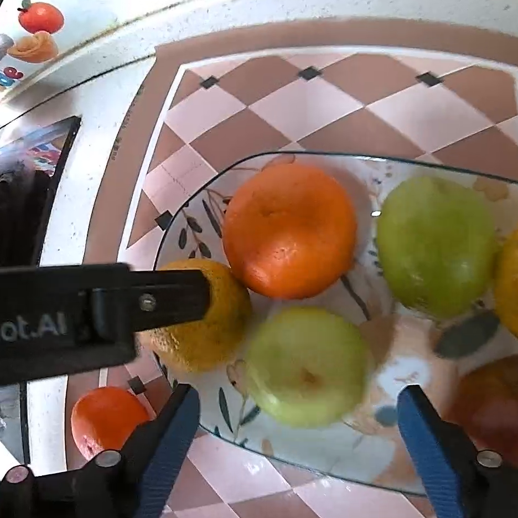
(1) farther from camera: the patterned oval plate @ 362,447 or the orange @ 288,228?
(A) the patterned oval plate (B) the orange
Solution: (A)
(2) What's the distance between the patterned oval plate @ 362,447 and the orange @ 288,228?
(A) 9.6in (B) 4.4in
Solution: (B)
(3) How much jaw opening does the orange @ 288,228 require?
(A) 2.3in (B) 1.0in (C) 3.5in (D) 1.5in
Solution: (A)
